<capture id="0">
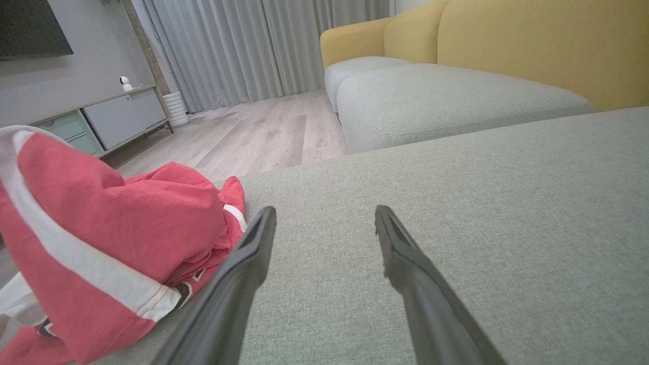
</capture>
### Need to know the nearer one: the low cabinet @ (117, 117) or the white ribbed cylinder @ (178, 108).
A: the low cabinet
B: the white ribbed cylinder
A

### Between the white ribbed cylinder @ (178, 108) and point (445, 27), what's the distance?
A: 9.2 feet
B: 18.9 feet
A

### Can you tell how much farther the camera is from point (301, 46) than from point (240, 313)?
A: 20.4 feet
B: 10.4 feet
B

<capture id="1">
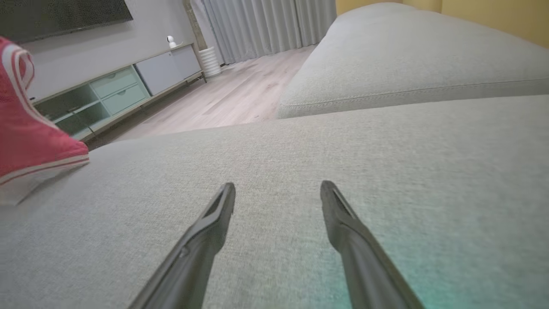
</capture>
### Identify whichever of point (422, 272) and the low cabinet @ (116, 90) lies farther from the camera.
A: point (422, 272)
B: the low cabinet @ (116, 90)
B

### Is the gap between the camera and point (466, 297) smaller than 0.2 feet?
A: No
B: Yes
A

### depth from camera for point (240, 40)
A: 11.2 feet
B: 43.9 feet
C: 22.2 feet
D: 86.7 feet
A

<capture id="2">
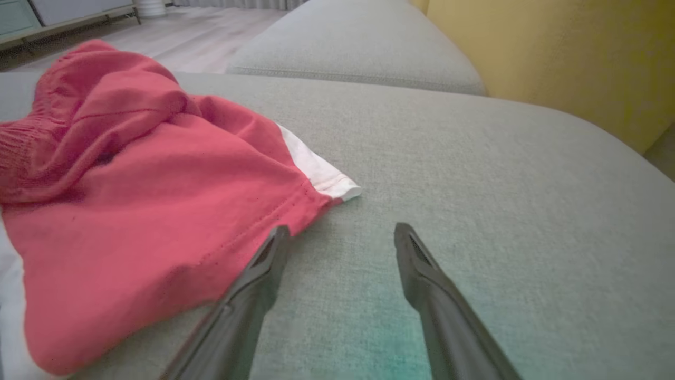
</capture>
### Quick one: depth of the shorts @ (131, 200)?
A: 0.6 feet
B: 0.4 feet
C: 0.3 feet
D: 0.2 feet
B

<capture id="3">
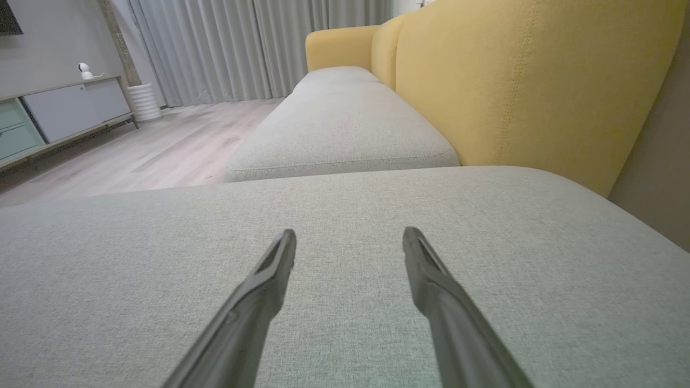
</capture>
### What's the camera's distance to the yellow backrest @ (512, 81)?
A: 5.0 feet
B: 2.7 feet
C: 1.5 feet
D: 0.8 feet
C

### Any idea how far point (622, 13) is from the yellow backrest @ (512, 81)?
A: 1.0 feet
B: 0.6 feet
B

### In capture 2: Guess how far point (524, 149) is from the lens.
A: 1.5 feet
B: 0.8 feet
B

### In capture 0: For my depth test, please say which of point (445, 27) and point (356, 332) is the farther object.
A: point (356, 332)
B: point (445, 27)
B

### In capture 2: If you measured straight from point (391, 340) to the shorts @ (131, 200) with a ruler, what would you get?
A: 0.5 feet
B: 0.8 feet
A

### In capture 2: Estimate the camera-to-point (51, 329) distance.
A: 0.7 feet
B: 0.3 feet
B

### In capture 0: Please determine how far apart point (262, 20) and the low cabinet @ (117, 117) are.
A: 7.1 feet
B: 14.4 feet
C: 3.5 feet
A

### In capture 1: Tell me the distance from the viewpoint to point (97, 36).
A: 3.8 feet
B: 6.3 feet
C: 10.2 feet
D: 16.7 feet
B

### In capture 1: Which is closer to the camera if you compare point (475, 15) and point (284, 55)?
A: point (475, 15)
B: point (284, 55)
A

